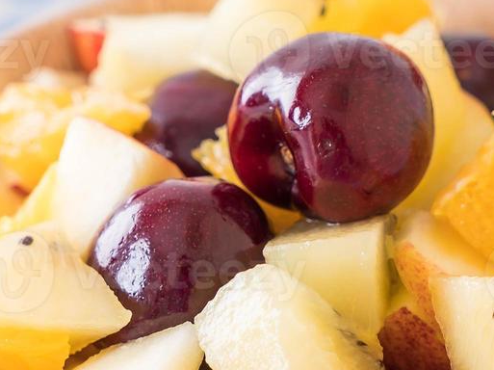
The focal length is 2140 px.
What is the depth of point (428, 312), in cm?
29.5
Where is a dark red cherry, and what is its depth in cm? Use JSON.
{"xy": [333, 128], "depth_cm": 28.6}
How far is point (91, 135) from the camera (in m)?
0.310
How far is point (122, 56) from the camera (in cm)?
34.1
